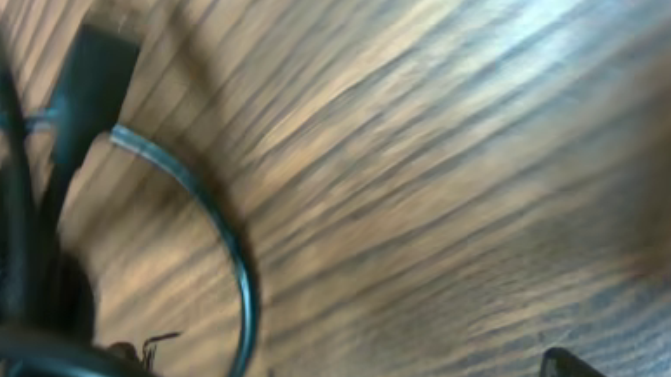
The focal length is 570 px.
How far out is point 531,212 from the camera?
119 mm

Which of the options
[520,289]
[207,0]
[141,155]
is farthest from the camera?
[141,155]

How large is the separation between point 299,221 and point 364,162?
0.085 ft

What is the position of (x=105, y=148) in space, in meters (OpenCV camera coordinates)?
(-0.073, -0.013, 0.181)

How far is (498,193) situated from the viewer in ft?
0.401

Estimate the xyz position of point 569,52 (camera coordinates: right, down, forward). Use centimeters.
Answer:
(4.6, -2.7, 10.9)

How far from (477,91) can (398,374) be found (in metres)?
0.075

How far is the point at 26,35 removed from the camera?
18.7cm

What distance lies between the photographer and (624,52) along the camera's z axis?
104mm

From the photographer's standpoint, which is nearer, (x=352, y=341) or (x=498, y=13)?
(x=498, y=13)

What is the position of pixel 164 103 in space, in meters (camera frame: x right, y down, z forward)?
(-0.049, -0.025, 0.164)

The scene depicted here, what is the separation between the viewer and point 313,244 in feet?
0.490

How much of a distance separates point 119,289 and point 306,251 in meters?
0.079

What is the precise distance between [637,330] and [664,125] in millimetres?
42

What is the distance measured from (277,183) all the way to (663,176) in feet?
0.295

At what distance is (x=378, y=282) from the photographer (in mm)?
142

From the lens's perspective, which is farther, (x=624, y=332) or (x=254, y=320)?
(x=254, y=320)

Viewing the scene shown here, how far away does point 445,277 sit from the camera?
0.133m

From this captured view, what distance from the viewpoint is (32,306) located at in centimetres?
11.9

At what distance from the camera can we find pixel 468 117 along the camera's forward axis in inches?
4.79

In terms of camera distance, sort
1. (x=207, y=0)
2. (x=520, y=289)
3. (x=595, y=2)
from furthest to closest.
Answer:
(x=207, y=0)
(x=520, y=289)
(x=595, y=2)

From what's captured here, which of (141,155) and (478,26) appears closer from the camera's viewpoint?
(478,26)

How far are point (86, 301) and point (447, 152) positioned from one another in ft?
0.304
